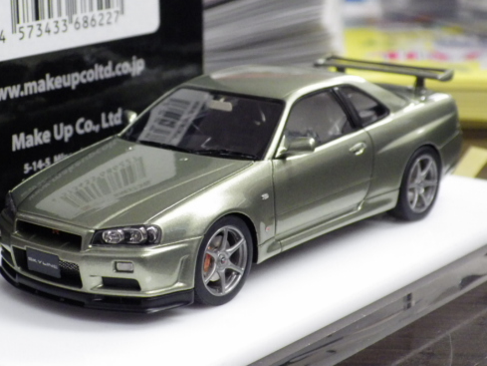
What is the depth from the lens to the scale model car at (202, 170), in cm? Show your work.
Opposite edges: (0, 271), (451, 77)
Real size parallel to the image plane ≈ 9.1 cm
Size in pixels = √((451 - 0)² + (271 - 77)²) = 491 px
Focal length ≈ 1310 px
Depth = focal length · real size / size in pixels = 1310 · 9.1 / 491 = 24.3 cm
